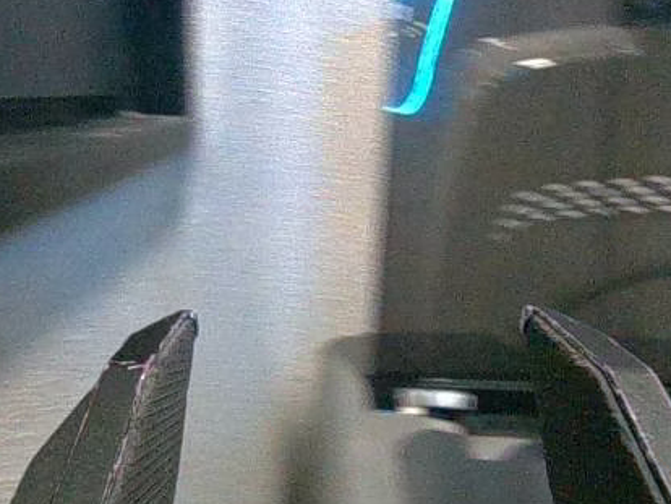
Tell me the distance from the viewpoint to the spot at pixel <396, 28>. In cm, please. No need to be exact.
41 cm
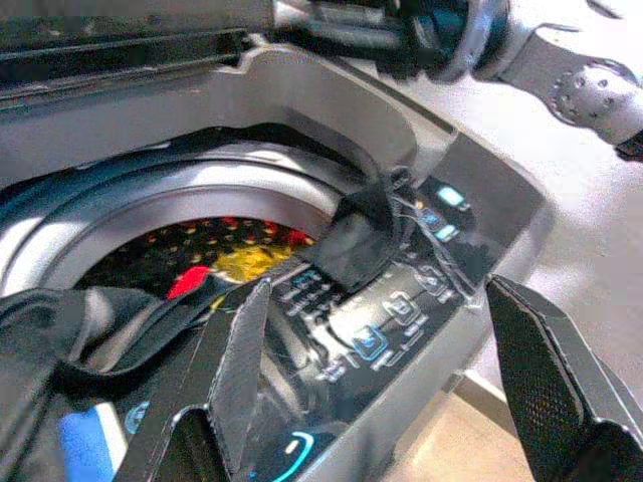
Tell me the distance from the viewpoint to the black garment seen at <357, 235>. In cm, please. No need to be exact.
27 cm
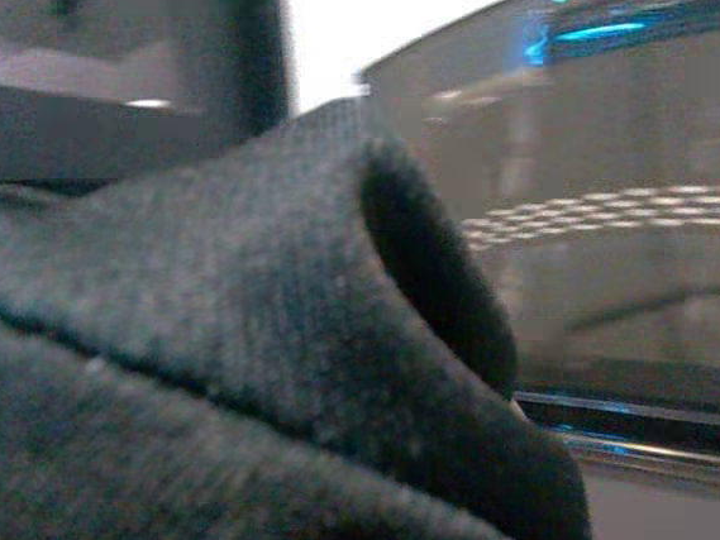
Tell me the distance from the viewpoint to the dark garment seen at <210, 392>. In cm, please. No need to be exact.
6 cm
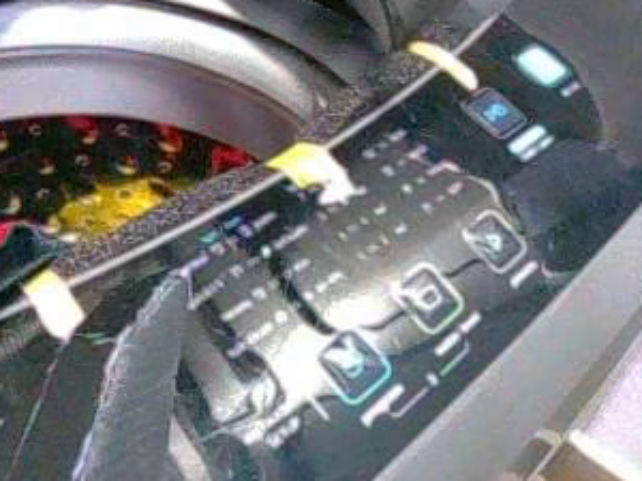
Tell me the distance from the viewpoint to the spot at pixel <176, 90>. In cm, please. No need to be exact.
55 cm
